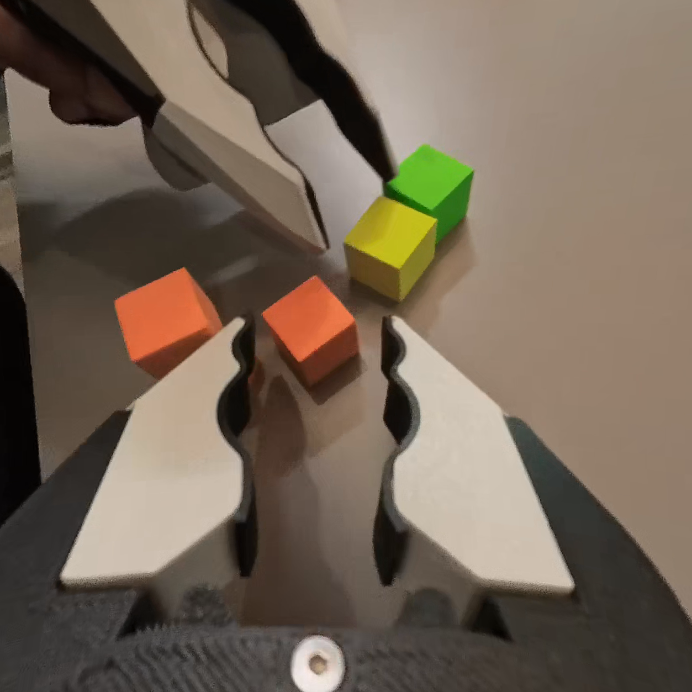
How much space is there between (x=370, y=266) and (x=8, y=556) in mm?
140

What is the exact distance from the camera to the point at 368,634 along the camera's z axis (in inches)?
2.05

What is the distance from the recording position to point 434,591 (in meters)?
0.06

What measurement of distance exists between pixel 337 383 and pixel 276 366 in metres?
0.03

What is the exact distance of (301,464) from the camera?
0.530 feet

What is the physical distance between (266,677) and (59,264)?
229mm

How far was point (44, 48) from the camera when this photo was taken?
0.463 ft

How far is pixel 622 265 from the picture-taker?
0.590 feet

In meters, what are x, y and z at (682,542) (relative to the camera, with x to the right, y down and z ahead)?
(0.100, 0.059, 0.139)

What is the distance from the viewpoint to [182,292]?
137 mm

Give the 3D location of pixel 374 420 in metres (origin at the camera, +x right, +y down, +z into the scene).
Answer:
(0.010, 0.028, 0.166)

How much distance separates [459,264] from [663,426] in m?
0.09

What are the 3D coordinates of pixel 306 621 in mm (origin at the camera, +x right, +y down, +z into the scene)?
(-13, 89, 140)

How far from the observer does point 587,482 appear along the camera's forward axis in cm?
14.9

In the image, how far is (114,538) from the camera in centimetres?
6.5

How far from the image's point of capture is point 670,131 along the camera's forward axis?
0.669 ft
